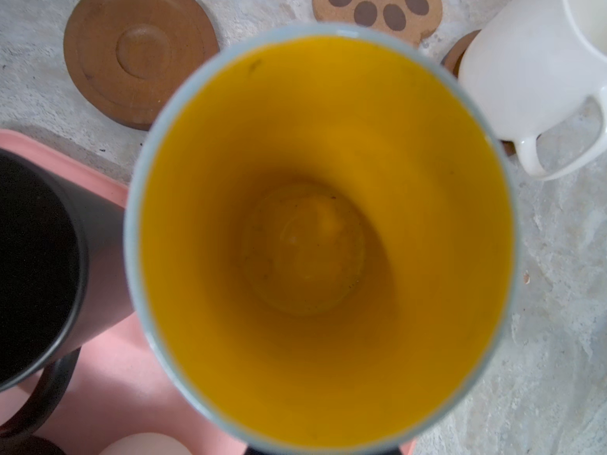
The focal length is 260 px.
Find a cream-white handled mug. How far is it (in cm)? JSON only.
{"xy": [559, 50], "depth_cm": 15.8}
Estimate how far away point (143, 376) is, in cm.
19.5
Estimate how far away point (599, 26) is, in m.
0.19
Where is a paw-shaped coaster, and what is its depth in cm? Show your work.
Pixel: (400, 12)
Edges: (315, 16), (441, 16)
Apparent span = 441 - 315 = 126 px
True span ≈ 11.5 cm
Distance = focal length * true span / apparent span = 260 * 11.5 / 126 = 23.7 cm
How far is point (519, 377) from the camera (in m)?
0.23
